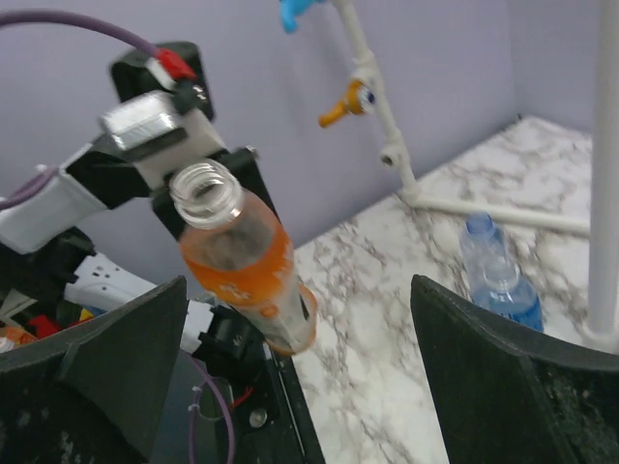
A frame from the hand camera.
how far the orange bottle seen at (x=237, y=248) from the white pipe seen at (x=604, y=186)
Answer: About 307 millimeters.
Would you mind estimating how wide the orange bottle seen at (x=237, y=248) is?
Answer: About 54 millimeters.
So how far away from us is the orange bottle seen at (x=237, y=248) in this picture?
Answer: About 185 millimeters.
So how far away from us is the white pipe seen at (x=604, y=186) in this picture?
Answer: About 308 millimeters.
